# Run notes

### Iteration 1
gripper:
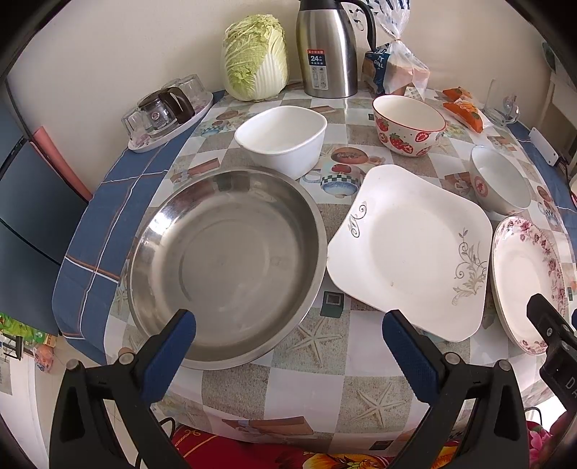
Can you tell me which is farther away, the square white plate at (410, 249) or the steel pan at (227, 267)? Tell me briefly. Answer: The steel pan is the farther one.

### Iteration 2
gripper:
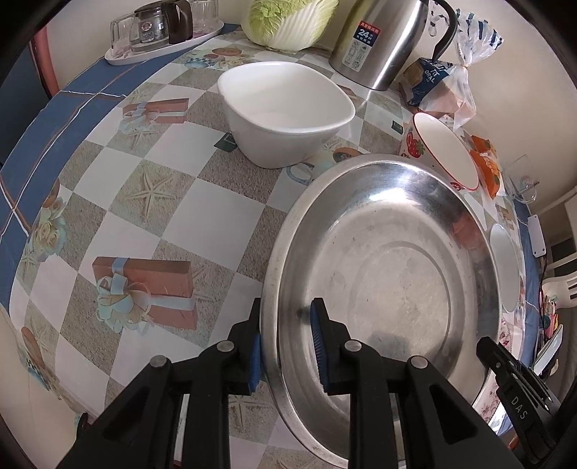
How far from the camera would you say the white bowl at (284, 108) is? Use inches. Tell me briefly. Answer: 8.6 in from the camera.

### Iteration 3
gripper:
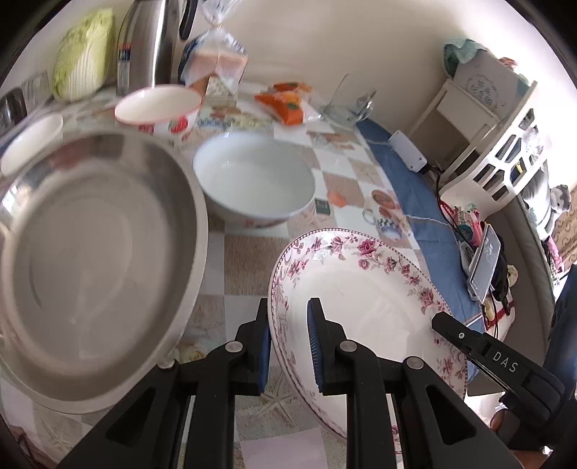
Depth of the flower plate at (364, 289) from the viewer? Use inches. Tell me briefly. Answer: Around 7.4 in.

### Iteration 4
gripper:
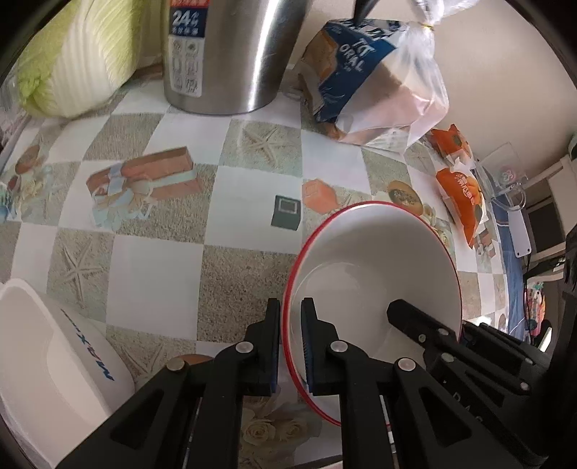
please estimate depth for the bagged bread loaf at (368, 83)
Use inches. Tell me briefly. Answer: The bagged bread loaf at (368, 83) sits about 4.9 in away.

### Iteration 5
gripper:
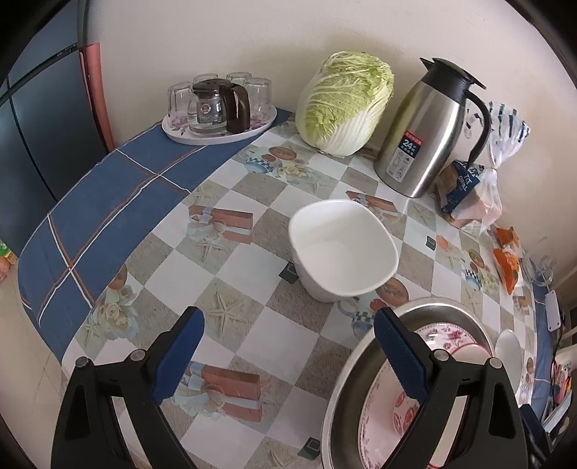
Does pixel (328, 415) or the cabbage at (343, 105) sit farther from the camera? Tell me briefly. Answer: The cabbage at (343, 105) is the more distant one.

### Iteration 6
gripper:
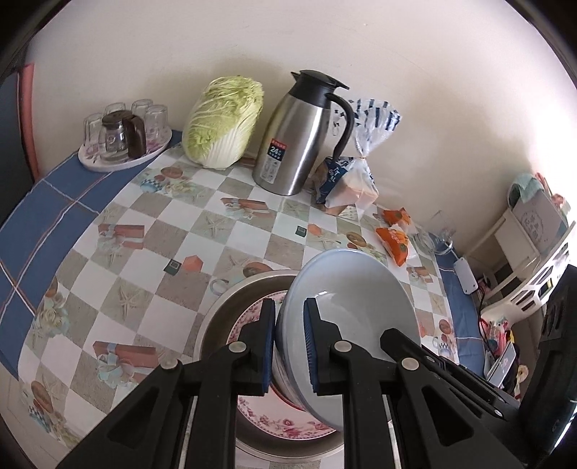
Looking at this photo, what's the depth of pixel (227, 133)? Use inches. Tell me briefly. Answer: I'd say 15.0 in.
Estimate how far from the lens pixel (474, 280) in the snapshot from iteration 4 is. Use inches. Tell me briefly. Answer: Close to 8.6 in.
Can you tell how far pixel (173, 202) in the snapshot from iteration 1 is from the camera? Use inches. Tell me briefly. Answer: The depth is 10.6 in.
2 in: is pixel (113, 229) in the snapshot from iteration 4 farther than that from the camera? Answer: Yes.
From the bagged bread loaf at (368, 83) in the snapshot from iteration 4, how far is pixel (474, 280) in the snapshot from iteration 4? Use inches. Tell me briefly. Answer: About 10.7 in, straight-line.
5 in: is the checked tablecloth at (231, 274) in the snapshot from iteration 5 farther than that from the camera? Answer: Yes.
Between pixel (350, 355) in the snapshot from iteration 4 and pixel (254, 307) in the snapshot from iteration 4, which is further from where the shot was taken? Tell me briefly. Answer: Probably pixel (254, 307) in the snapshot from iteration 4.
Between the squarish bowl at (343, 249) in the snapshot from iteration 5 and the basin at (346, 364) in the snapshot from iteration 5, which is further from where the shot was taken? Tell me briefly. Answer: Looks like the squarish bowl.
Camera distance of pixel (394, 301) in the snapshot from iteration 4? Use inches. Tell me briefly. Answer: I'd estimate 5.6 in.
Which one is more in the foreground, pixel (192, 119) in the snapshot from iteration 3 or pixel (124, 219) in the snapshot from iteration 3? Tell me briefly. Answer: The nearer one is pixel (124, 219) in the snapshot from iteration 3.
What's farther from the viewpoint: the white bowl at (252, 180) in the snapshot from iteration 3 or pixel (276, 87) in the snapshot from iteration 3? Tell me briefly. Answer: Pixel (276, 87) in the snapshot from iteration 3 is further away.
